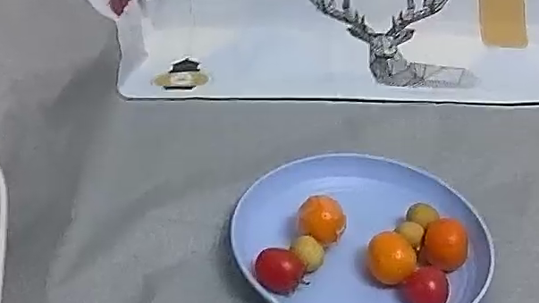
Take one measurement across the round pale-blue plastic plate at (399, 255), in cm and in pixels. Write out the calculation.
Actual size ≈ 19.9 cm
Opposite edges: (228, 228), (493, 270)
Apparent size = √((493 - 228)² + (270 - 228)²) = 268 px
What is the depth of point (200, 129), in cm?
62.9
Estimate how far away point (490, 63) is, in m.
0.696
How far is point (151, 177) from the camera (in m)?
0.571
